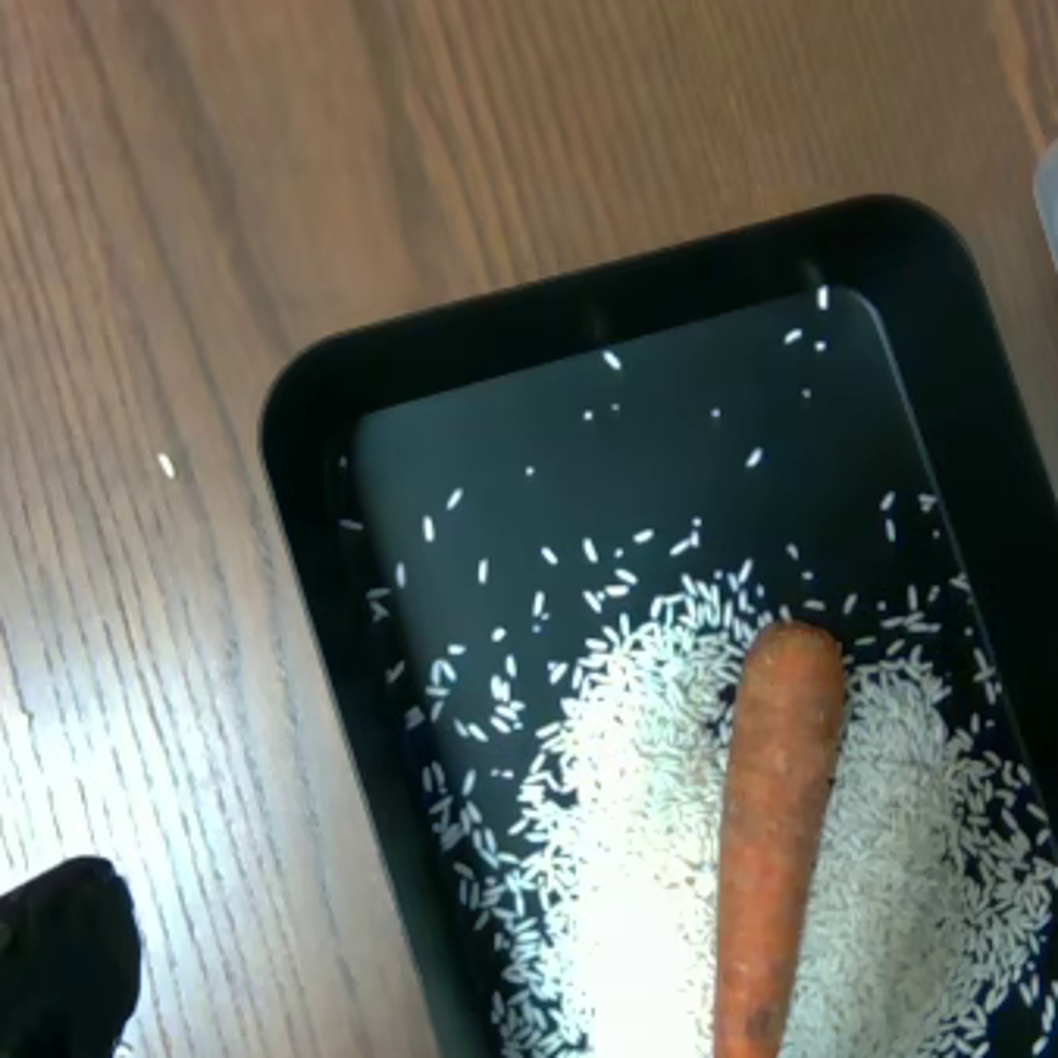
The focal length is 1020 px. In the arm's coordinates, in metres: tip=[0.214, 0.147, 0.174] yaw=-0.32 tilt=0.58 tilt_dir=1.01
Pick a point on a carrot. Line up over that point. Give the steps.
Carrot: at (793, 674)
Spot straight below the gripper: (492, 748)
Offset right in the image: about 0.074 m
Offset up in the image: about 0.020 m
Image right, in the arm's axes = (cos(yaw), sin(yaw)) = (cos(-0.32), sin(-0.32)) = (0.949, -0.315)
Image up, in the arm's axes = (-sin(yaw), cos(yaw)) = (0.315, 0.949)
Move = offset right * image right + offset up * image up = 0.074 * (0.949, -0.315) + 0.020 * (0.315, 0.949) = (0.077, -0.004) m
New position = tip + move = (0.214, 0.147) + (0.077, -0.004) = (0.291, 0.143) m
Length of the move = sqrt(0.077^2 + (-0.004)^2) = 0.077 m
Lined up before the move (within 0.02 m)? 0.077 >= 0.02, so no
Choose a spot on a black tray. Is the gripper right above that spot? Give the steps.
Black tray: at (439, 402)
Spot straight below the gripper: (492, 748)
Offset right in the image: about -0.017 m
Offset up in the image: about 0.093 m
Image right, in the arm's axes = (cos(yaw), sin(yaw)) = (cos(-0.32), sin(-0.32)) = (0.949, -0.315)
Image up, in the arm's axes = (-sin(yaw), cos(yaw)) = (0.315, 0.949)
Move = offset right * image right + offset up * image up = -0.017 * (0.949, -0.315) + 0.093 * (0.315, 0.949) = (0.013, 0.094) m
New position = tip + move = (0.214, 0.147) + (0.013, 0.094) = (0.227, 0.241) m
Length of the move = sqrt(0.013^2 + 0.094^2) = 0.095 m
Lined up (within 0.02 m)? 0.095 >= 0.02, so no
